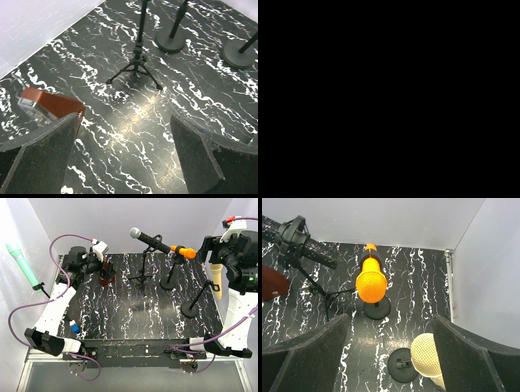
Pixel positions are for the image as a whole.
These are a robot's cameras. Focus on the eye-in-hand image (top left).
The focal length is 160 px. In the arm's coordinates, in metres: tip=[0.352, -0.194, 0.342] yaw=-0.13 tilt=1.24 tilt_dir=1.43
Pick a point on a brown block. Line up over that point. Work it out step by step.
Brown block: at (52, 105)
Where the gripper would land: (123, 144)
Error right in the image ≈ -0.150 m
Error up in the image ≈ 0.067 m
Image right, in the arm's axes = (cos(yaw), sin(yaw)) = (cos(-0.13), sin(-0.13)) = (0.992, -0.130)
Image up, in the arm's axes = (-sin(yaw), cos(yaw)) = (0.130, 0.992)
Move = error right × image right + error up × image up = -0.150 × (0.992, -0.130) + 0.067 × (0.130, 0.992) = (-0.140, 0.086) m
Goal = tip + move = (0.352, -0.194) + (-0.140, 0.086) = (0.212, -0.108) m
Length of the move = √((-0.140)² + 0.086²) = 0.164 m
Lined up before the move (within 0.02 m)? 0.164 ≥ 0.02, so no
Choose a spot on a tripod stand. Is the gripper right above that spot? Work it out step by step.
Tripod stand: at (137, 64)
Where the gripper would land: (123, 144)
Error right in the image ≈ 0.039 m
Error up in the image ≈ 0.220 m
Image right, in the arm's axes = (cos(yaw), sin(yaw)) = (cos(-0.13), sin(-0.13)) = (0.992, -0.130)
Image up, in the arm's axes = (-sin(yaw), cos(yaw)) = (0.130, 0.992)
Move = error right × image right + error up × image up = 0.039 × (0.992, -0.130) + 0.220 × (0.130, 0.992) = (0.067, 0.213) m
Goal = tip + move = (0.352, -0.194) + (0.067, 0.213) = (0.419, 0.019) m
Length of the move = √(0.067² + 0.213²) = 0.223 m
Lined up (within 0.02 m)? 0.223 ≥ 0.02, so no
